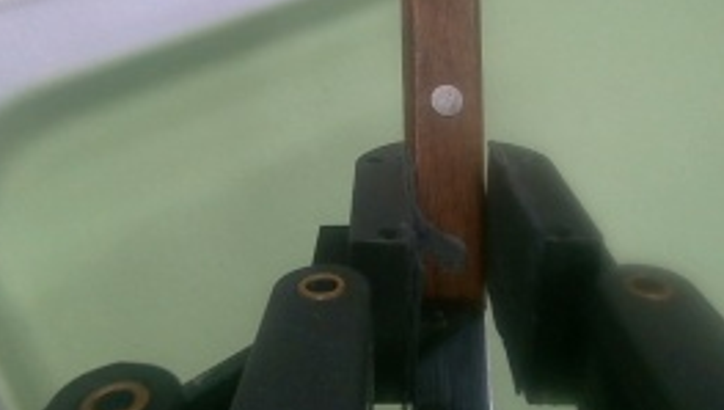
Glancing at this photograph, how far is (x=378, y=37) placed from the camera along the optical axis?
0.193 metres

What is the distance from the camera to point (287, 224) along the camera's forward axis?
0.157 meters

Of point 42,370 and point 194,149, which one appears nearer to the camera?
point 42,370

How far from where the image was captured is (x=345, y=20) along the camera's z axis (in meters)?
0.193

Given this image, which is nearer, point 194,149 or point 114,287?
point 114,287

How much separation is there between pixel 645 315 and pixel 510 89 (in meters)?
0.138

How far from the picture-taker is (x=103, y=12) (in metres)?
0.182

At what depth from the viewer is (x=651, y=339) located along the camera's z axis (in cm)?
6.3

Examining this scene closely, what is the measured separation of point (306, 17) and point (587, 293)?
140mm

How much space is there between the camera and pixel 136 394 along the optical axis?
0.062 meters

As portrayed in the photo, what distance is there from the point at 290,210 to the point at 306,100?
0.037 meters

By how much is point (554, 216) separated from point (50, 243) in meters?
0.119

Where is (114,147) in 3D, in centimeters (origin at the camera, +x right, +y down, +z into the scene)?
(-6.4, -1.5, 15.7)

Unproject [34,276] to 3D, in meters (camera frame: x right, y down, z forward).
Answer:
(-0.075, 0.016, 0.140)

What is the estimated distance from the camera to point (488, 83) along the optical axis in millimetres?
194

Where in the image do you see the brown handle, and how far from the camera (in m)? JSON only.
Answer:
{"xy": [439, 34], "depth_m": 0.096}

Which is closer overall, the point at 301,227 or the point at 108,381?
the point at 108,381

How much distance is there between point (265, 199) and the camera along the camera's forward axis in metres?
0.159
